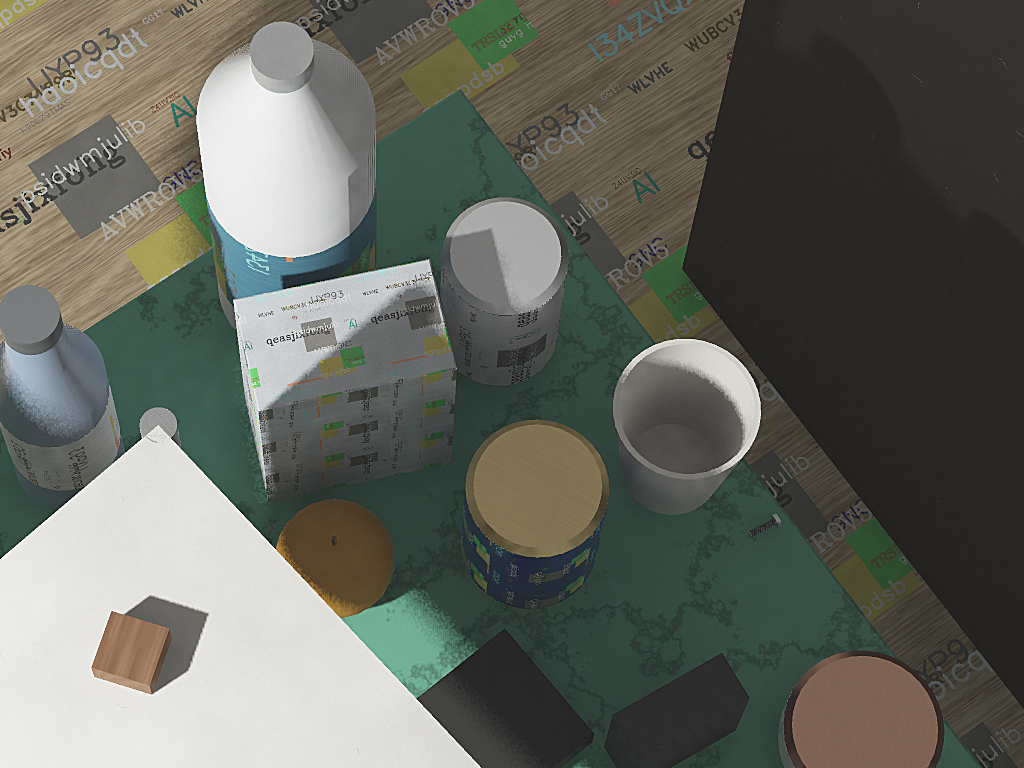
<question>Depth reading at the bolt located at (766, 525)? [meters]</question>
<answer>about 1.84 m</answer>
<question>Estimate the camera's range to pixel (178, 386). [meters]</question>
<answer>about 1.86 m</answer>
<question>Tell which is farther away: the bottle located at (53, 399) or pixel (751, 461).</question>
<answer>pixel (751, 461)</answer>
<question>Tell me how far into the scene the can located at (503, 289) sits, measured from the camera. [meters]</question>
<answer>about 1.76 m</answer>
